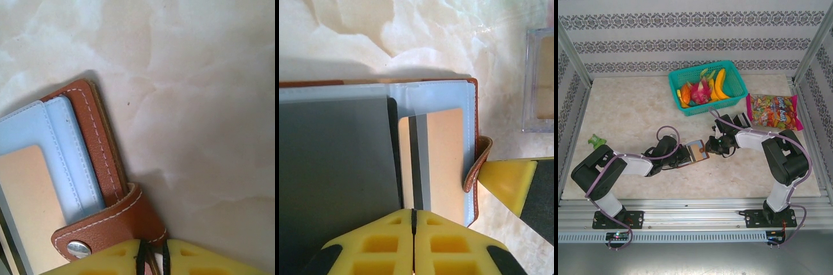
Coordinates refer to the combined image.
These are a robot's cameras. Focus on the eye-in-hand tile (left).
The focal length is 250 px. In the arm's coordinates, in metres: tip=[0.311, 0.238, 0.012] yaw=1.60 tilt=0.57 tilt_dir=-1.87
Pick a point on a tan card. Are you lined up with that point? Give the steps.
Tan card: pixel (24, 202)
Going straight down, the gripper lands at: (155, 251)
Offset right in the image ≈ -0.064 m
Offset up in the image ≈ 0.008 m
Image right, in the arm's axes = (cos(yaw), sin(yaw)) = (cos(1.60), sin(1.60)) = (-0.029, 1.000)
Image up, in the arm's axes = (-sin(yaw), cos(yaw)) = (-1.000, -0.029)
Move = offset right × image right + offset up × image up = -0.064 × (-0.029, 1.000) + 0.008 × (-1.000, -0.029) = (-0.006, -0.064) m
Goal = tip + move = (0.311, 0.238) + (-0.006, -0.064) = (0.305, 0.174) m
Distance to move = √((-0.006)² + (-0.064)²) = 0.064 m
Lined up (within 0.02 m)? 0.064 ≥ 0.02, so no
